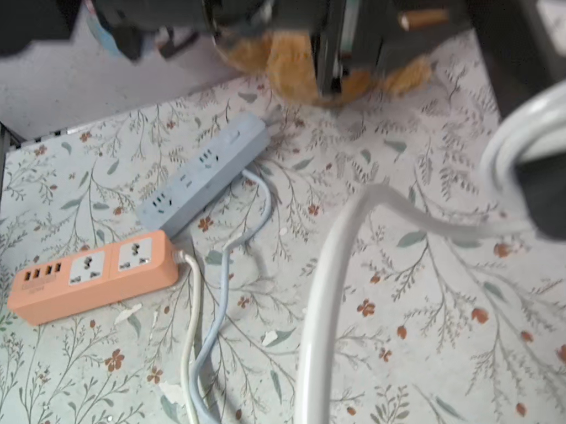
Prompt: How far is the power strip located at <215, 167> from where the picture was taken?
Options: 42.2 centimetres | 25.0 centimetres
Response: 42.2 centimetres

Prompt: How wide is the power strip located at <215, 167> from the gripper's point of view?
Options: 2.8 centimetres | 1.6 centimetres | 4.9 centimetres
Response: 4.9 centimetres

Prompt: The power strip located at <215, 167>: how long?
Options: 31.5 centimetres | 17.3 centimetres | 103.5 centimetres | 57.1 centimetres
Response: 17.3 centimetres

